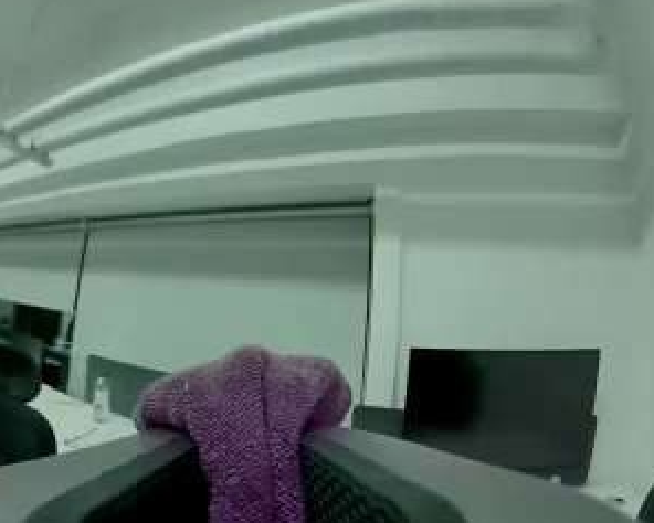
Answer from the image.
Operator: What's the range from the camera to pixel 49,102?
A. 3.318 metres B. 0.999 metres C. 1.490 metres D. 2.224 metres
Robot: B. 0.999 metres
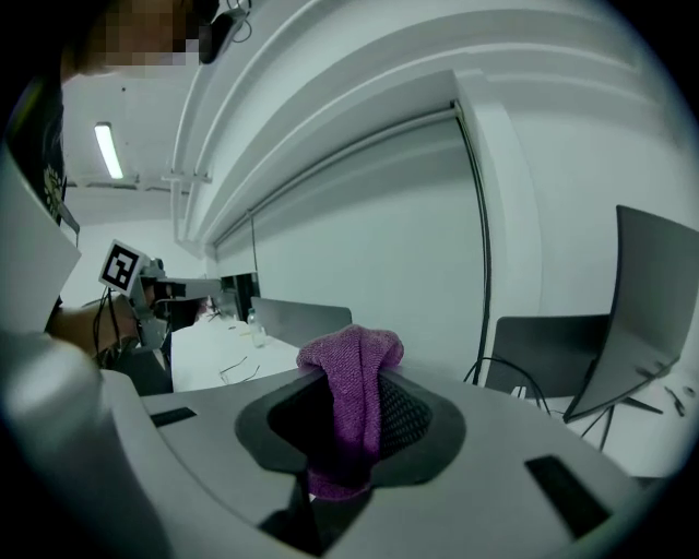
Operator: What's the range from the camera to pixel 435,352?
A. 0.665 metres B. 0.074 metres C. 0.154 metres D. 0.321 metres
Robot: A. 0.665 metres
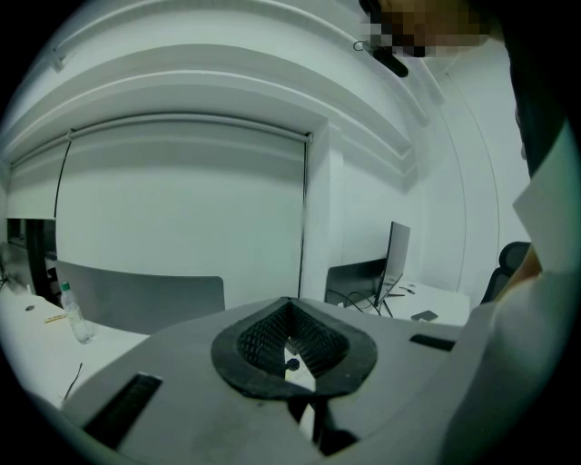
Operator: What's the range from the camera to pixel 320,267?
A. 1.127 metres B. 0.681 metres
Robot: B. 0.681 metres
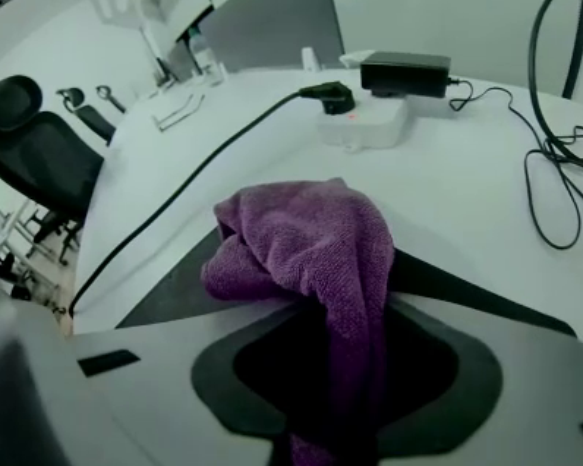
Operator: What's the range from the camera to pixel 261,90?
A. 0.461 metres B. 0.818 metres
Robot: A. 0.461 metres
